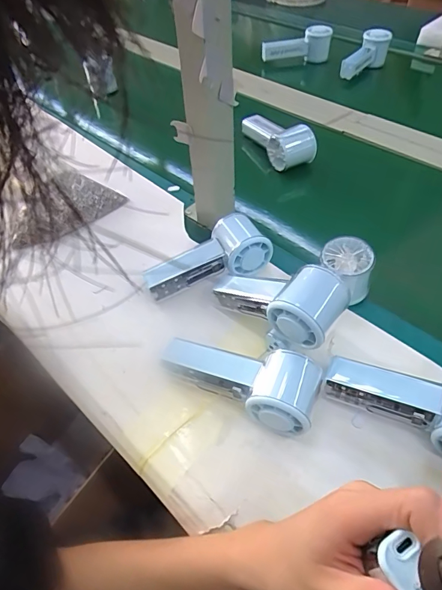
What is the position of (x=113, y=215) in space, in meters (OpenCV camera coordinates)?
(-0.150, -0.112, 0.569)

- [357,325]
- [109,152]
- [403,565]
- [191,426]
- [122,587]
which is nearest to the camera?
[403,565]

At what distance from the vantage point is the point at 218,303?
46.6 centimetres

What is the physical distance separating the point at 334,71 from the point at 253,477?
856 millimetres

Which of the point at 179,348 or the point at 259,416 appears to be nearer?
the point at 259,416

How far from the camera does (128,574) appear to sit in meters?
0.319

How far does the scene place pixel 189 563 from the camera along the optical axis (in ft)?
0.964

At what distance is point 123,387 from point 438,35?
0.903 meters

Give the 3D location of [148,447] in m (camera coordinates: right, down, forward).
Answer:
(-0.066, 0.138, 0.367)

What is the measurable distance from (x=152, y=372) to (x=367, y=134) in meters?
0.570

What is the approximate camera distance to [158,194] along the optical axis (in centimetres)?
59.1

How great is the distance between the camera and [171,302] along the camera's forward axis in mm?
470

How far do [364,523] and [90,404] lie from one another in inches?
11.02

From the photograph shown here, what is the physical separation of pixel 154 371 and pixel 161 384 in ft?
0.057

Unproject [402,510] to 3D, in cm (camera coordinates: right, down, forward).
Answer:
(8.4, 9.9, 18.7)

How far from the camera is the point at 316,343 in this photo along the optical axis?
14.09 inches

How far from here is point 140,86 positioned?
440 mm

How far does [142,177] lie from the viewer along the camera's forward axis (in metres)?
0.615

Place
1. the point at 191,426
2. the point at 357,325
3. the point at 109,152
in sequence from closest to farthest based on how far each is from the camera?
the point at 191,426 → the point at 357,325 → the point at 109,152

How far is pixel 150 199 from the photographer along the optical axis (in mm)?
586

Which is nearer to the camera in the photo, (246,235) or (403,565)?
(403,565)

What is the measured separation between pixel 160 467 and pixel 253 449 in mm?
84

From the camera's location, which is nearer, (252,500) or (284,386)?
(252,500)
